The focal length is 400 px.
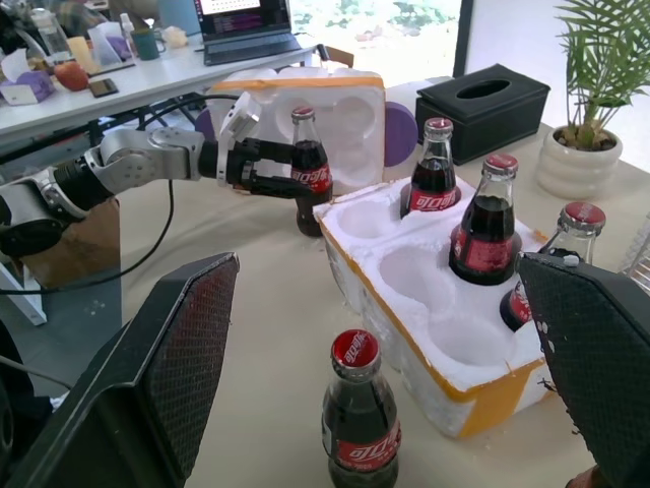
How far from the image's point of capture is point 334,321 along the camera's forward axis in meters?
0.45

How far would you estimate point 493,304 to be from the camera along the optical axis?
355mm

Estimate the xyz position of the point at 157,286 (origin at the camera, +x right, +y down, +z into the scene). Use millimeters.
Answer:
(-31, 8, 75)

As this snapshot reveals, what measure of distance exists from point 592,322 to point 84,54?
5.415 feet

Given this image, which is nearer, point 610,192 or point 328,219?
point 328,219

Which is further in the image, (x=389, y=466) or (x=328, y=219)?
(x=328, y=219)

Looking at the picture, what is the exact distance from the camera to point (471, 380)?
27.6 cm

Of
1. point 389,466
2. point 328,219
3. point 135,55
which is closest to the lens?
point 389,466

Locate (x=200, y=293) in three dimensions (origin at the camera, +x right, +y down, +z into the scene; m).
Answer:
(-0.023, 0.010, 0.077)

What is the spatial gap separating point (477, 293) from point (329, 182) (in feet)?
0.79

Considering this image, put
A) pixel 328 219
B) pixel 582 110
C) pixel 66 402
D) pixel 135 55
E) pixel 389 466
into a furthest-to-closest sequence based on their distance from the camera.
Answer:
pixel 135 55 → pixel 582 110 → pixel 328 219 → pixel 389 466 → pixel 66 402

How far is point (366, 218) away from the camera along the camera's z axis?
437 millimetres

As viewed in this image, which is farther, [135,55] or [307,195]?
[135,55]

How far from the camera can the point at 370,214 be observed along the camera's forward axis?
0.44m

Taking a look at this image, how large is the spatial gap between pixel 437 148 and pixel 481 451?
277 mm

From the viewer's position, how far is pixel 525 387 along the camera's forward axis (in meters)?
0.31

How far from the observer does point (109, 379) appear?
56mm

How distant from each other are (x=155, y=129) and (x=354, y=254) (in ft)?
0.96

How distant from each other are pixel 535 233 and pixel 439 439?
203 mm

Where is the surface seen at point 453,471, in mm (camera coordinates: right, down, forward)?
(107, 185, 320)

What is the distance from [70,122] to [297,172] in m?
0.96

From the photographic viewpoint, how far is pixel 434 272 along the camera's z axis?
0.39 meters

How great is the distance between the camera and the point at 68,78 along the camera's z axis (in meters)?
1.22
